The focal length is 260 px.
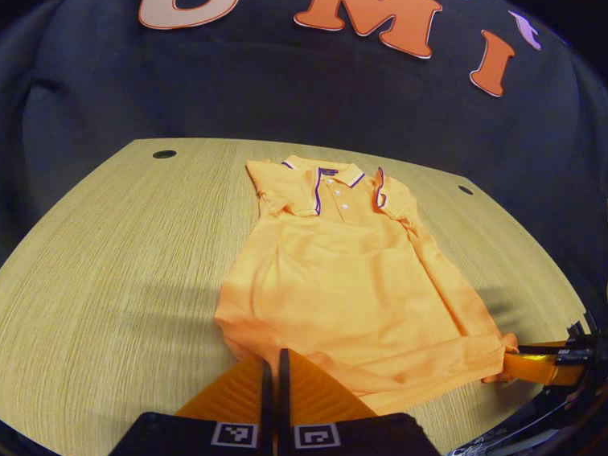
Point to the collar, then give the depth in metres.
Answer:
(329, 168), 0.527 metres

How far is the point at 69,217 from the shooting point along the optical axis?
0.877ft

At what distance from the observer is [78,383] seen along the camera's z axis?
0.355 feet

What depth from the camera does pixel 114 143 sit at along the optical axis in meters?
0.508

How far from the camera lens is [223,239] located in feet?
0.968

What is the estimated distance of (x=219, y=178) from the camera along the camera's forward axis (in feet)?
1.379

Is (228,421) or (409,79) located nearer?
(228,421)

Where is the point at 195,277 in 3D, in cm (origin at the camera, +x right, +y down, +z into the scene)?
(-11.0, 5.6, 23.8)

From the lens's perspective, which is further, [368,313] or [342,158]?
[342,158]

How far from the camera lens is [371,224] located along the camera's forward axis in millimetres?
378

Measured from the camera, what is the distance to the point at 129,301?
194mm

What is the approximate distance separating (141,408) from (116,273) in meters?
0.165

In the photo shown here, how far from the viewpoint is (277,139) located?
2.077ft

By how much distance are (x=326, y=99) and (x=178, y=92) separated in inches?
14.23

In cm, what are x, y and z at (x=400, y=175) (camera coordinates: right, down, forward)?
(24.1, -14.9, 59.6)

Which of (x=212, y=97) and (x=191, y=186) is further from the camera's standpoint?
(x=212, y=97)

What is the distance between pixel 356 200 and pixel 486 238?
293mm

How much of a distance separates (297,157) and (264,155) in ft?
0.243

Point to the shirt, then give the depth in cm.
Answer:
(355, 289), 26.5 cm
